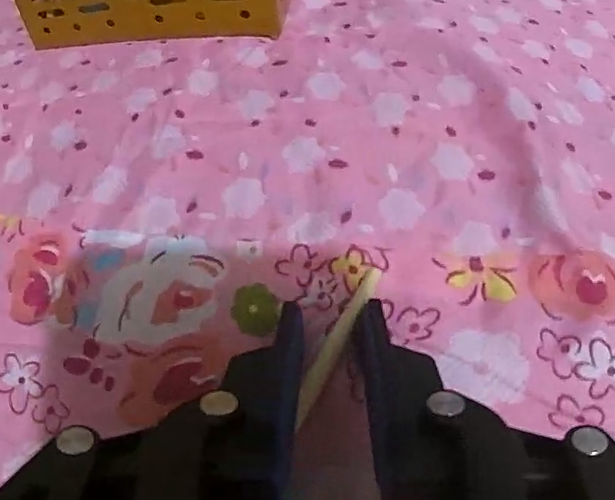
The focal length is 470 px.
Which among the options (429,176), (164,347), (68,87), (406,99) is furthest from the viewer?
(68,87)

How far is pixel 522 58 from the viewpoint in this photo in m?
0.187

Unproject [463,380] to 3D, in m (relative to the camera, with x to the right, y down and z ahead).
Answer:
(0.041, 0.035, 0.118)

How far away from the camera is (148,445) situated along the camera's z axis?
71 millimetres

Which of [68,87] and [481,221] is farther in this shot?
[68,87]

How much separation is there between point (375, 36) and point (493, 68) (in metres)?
0.056

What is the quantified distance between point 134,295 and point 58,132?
0.094m

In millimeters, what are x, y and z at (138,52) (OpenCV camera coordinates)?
(-84, -94, 207)

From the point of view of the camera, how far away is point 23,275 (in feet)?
0.472

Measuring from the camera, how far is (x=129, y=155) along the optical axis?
0.169 m

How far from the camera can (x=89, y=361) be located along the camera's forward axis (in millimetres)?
128

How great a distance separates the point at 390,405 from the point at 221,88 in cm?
14.9

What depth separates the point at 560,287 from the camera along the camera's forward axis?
129 mm

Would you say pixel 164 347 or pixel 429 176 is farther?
pixel 429 176

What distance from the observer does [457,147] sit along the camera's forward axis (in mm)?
161

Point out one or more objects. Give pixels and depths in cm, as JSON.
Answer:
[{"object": "single chopstick", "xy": [347, 331], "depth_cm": 12.8}]

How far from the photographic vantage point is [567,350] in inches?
4.65

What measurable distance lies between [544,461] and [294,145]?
5.15 inches
